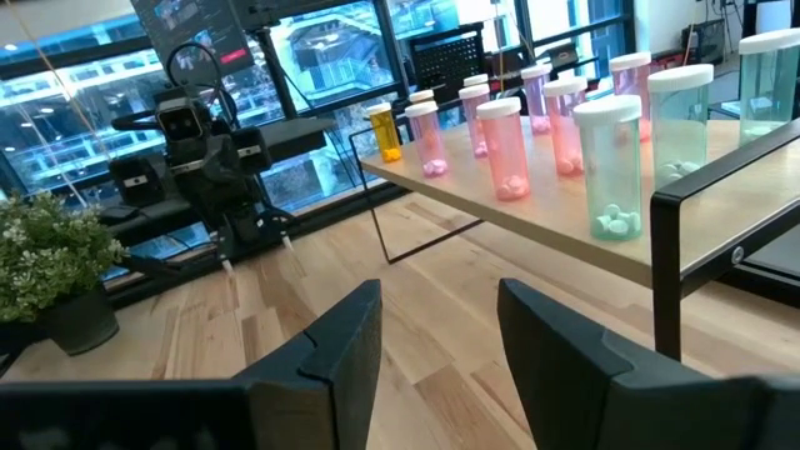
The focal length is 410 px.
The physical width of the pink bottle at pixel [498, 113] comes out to 2 centimetres.
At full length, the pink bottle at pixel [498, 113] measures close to 6 centimetres.
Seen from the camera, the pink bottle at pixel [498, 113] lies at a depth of 24 centimetres.
